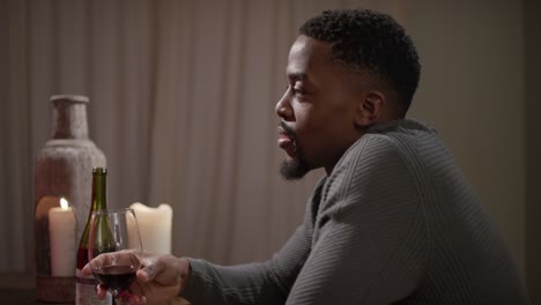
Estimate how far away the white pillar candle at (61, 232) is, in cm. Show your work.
Edge pixels: (61, 197), (63, 277)
True size ≈ 20.7 cm
Apparent size = √((63 − 61)² + (277 − 197)²) = 80 px
Focal length ≈ 550 px
Depth = focal length × true size ÷ apparent size = 550 × 20.7 ÷ 80 = 142.3 cm
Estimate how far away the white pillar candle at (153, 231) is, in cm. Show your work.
Edge pixels: (162, 203), (162, 254)
True size ≈ 12.9 cm
Apparent size = 254 − 203 = 51 px
Depth = focal length × true size ÷ apparent size = 550 × 12.9 ÷ 51 = 139.1 cm
